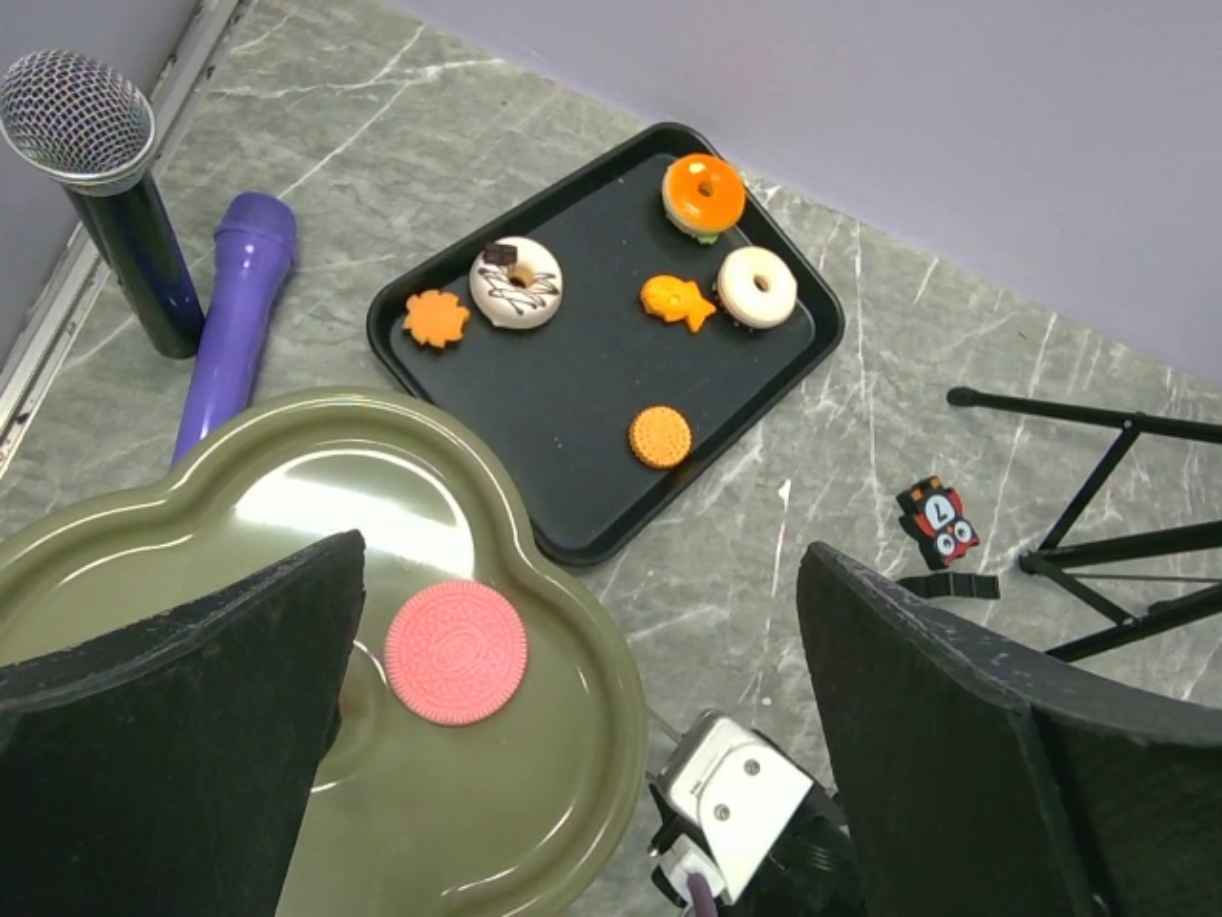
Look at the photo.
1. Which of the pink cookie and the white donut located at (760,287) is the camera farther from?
the white donut
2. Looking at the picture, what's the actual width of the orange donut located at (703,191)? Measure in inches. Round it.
3 inches
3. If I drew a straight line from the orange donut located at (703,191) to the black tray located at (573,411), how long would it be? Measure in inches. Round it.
9 inches
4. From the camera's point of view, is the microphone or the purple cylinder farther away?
the purple cylinder
